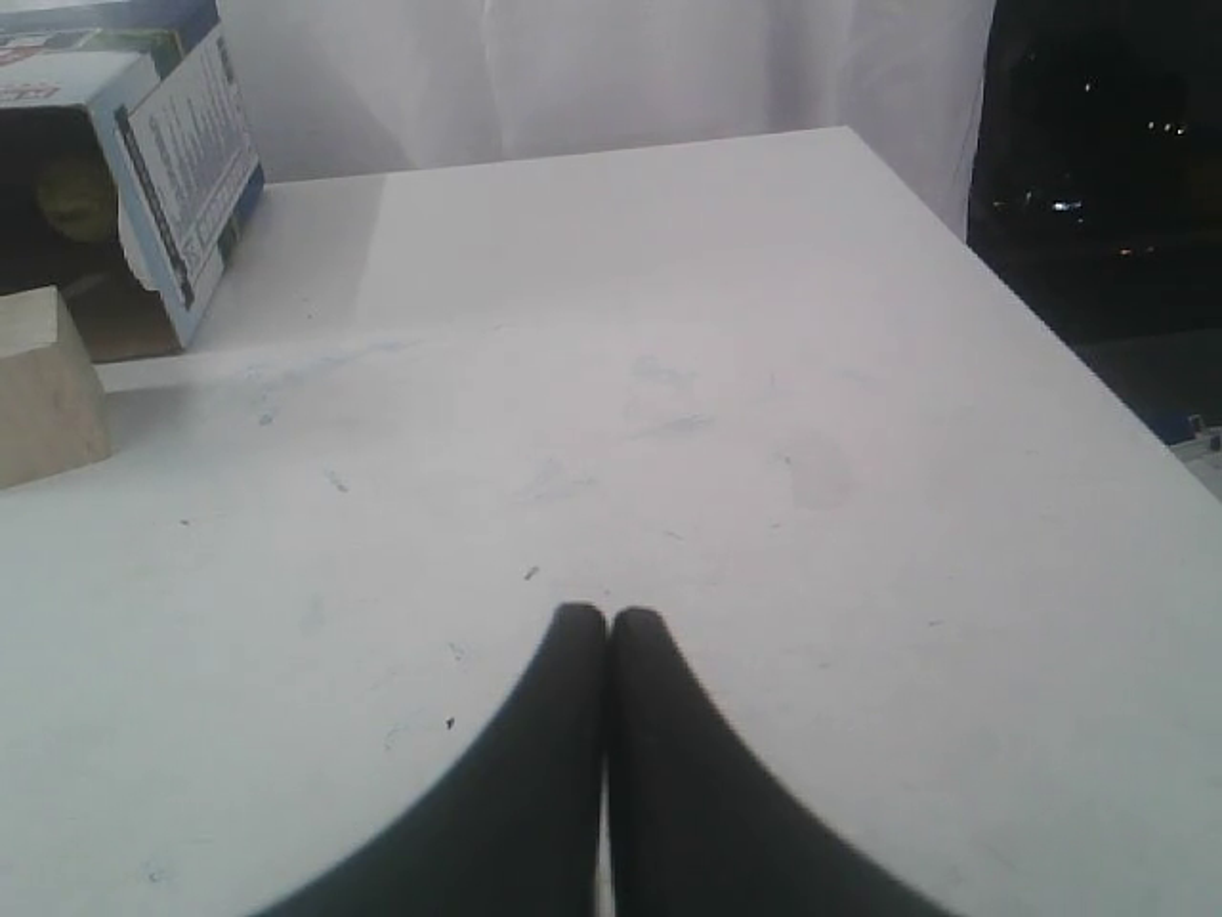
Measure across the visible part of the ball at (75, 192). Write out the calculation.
Real size ≈ 4.5 cm
Endpoints: (70, 153), (83, 244)
Size in pixels = √((83 - 70)² + (244 - 153)²) = 92 px
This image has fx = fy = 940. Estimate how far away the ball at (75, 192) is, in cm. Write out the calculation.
Depth = focal length · real size / size in pixels = 940 · 4.5 / 92 = 46.0 cm
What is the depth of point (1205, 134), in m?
1.342
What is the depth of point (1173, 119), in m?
1.330
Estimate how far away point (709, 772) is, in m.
0.080
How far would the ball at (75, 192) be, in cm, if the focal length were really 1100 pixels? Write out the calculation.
Depth = focal length · real size / size in pixels = 1100 · 4.5 / 92 = 53.8 cm
